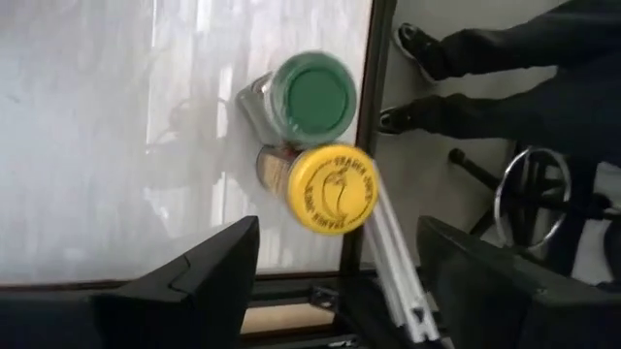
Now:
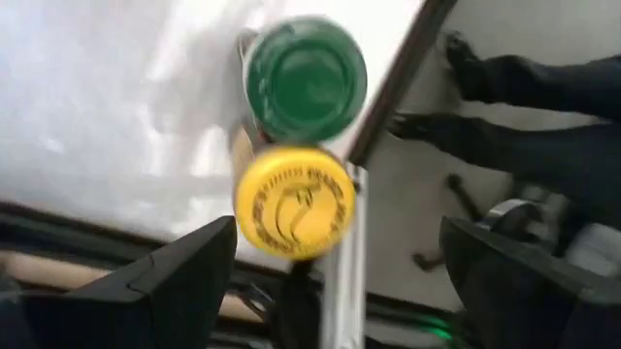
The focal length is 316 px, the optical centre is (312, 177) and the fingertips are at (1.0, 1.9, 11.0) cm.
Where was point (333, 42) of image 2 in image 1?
[323, 63]
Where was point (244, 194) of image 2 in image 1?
[294, 193]
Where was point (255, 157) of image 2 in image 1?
[292, 164]
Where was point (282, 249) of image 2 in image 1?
[334, 227]
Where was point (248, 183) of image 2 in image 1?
[295, 183]
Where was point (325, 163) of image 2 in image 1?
[345, 150]
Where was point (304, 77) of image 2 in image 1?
[311, 94]
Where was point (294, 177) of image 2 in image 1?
[327, 168]
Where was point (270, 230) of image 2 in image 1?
[321, 214]
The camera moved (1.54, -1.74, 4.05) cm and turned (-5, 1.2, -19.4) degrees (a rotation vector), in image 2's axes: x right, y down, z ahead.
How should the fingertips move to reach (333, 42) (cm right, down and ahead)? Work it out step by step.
Same point in image 1: (323, 63)
Lens distortion: small
With the camera's turn undone = (323, 63) rotated by (5, -1.2, 19.4) degrees = (360, 41)
Disparity in x = 360 - 333 = 27 px
Pixels from centre = 360 - 312 = 48 px
Depth = (focal length × move right - pixels from centre × move ahead) / disparity = (316 × 1.54 - 48 × 4.05) / 27 = (486.64 - 194.4) / 27 = 292.24 / 27 = 10.8 cm
Right of the camera = (x - centre x) × depth / focal length = (333 - 312) × 10.8 / 316 = 0.7 cm
Down from the camera = (y - centre y) × depth / focal length = (42 - 177) × 10.8 / 316 = -4.6 cm
From the fingertips = (right, down, depth) - fingertips = (0.7, -4.6, 10.8) - (1.0, 1.9, 11.0) = (-0.3, -6.5, -0.2) cm
Would closing now pinch that exact spot? no
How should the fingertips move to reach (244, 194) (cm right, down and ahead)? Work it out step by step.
Same point in image 1: (294, 193)
Lens distortion: small
With the camera's turn undone = (294, 193) rotated by (5, -1.2, 19.4) degrees = (288, 158)
Disparity in x = 288 - 244 = 44 px
Pixels from centre = 288 - 312 = -24 px
Depth = (focal length × move right - pixels from centre × move ahead) / disparity = (316 × 1.54 - (-24) × 4.05) / 44 = (486.64 - (-97.2)) / 44 = 583.84 / 44 = 13.3 cm
Right of the camera = (x - centre x) × depth / focal length = (244 - 312) × 13.3 / 316 = -2.9 cm
Down from the camera = (y - centre y) × depth / focal length = (194 - 177) × 13.3 / 316 = 0.7 cm
From the fingertips = (right, down, depth) - fingertips = (-2.9, 0.7, 13.3) - (1.0, 1.9, 11.0) = (-3.9, -1.2, 2.3) cm
Would closing now pinch that exact spot? no
